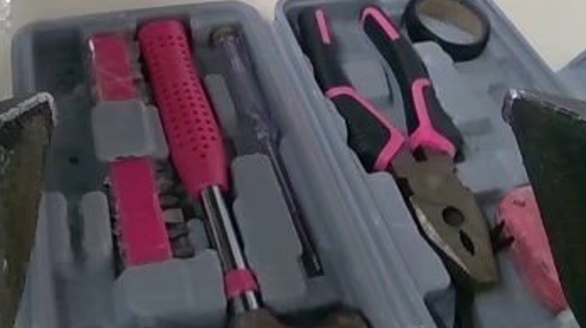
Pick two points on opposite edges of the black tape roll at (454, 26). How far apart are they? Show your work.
Physical size: about 4.4 cm
Edge pixels: (407, 5), (487, 41)
Size in pixels = sqrt((487 - 407)^2 + (41 - 5)^2) = 88 px
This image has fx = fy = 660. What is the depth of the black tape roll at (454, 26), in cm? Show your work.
Distance = focal length * physical size / size in pixels = 660 * 4.4 / 88 = 33.0 cm
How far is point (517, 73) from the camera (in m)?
0.321
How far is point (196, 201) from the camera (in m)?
0.262
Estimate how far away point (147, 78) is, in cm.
31.1
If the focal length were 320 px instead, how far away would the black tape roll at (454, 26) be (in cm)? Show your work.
Distance = focal length * physical size / size in pixels = 320 * 4.4 / 88 = 16.0 cm
